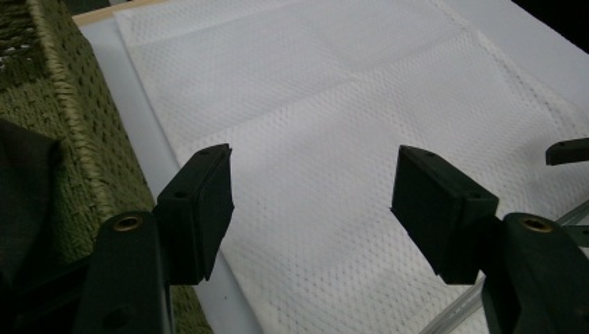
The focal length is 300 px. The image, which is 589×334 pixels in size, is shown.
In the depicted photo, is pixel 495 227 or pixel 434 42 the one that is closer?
pixel 495 227

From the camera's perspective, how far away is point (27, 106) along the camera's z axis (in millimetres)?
265

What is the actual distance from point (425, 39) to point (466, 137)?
143mm

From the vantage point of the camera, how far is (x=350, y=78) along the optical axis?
32.8cm

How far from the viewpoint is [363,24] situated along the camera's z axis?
37.3 centimetres

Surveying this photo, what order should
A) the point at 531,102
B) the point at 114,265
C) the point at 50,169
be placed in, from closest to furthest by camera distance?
the point at 114,265 → the point at 50,169 → the point at 531,102

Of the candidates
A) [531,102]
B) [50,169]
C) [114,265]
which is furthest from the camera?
[531,102]

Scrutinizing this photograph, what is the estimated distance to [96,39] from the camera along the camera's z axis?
0.318 metres

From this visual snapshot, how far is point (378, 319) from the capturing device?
8.70 inches

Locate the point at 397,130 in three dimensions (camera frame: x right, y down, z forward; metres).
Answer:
(0.105, -0.036, 0.302)

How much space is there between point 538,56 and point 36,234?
549 millimetres

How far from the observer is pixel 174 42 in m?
0.327

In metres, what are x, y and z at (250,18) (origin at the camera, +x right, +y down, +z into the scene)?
(-0.050, -0.176, 0.357)

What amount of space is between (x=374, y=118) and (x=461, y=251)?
0.789 feet

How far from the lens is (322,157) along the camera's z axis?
277mm

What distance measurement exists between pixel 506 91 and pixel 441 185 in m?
0.342

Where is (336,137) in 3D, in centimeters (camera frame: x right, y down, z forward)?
(4.2, -2.8, 29.0)

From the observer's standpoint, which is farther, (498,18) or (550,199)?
(498,18)

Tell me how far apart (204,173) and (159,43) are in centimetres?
30.0

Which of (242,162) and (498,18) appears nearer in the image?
(242,162)

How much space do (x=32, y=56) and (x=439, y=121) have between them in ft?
1.316

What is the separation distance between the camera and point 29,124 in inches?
10.14

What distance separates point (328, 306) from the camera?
0.723ft
